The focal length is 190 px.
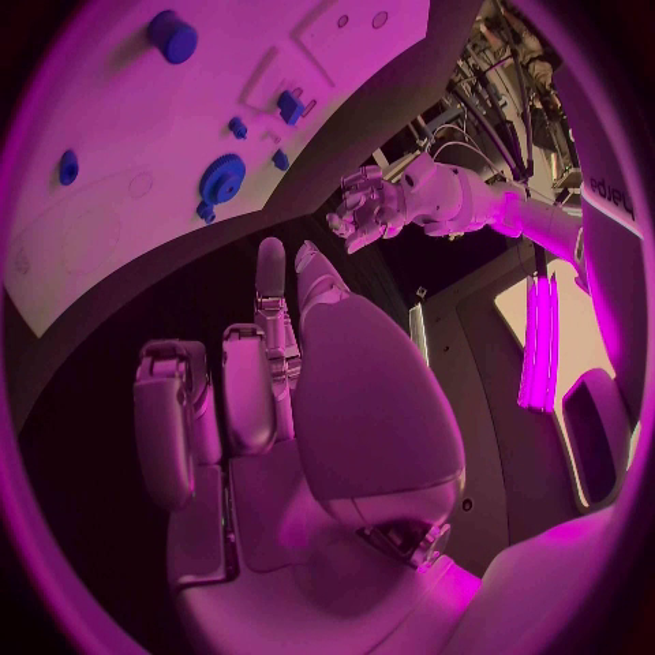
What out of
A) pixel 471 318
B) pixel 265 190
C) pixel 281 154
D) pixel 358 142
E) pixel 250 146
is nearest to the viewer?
pixel 250 146

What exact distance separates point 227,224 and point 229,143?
0.559 ft

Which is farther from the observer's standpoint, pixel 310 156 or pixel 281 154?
pixel 310 156

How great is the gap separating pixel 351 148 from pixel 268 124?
0.310 m

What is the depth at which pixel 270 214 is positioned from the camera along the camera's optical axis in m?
0.425

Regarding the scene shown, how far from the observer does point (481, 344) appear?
1619 mm

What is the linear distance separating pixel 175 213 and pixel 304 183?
32.8cm

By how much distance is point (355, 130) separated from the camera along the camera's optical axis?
0.303 meters

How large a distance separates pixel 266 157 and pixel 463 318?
260.1 cm

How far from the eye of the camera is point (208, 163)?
5.63 inches

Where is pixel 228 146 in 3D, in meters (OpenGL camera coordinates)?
(-0.101, 0.156, -0.146)

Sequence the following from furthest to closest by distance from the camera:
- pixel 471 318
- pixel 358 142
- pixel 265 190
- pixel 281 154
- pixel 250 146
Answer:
pixel 471 318, pixel 358 142, pixel 265 190, pixel 281 154, pixel 250 146

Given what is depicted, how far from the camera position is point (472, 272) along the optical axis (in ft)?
7.152

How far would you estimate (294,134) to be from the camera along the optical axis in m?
0.206

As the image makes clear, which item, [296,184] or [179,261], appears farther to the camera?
[296,184]

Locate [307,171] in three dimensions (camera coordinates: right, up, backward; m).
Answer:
(-0.032, 0.275, -0.350)

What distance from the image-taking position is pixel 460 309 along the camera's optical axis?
208.9cm

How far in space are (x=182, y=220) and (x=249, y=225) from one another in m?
0.218

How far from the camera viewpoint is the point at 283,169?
9.03 inches

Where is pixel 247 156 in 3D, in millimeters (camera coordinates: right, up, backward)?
(-94, 173, -183)

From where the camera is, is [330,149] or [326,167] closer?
[330,149]

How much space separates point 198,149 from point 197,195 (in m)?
0.060

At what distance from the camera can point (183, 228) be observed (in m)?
0.191
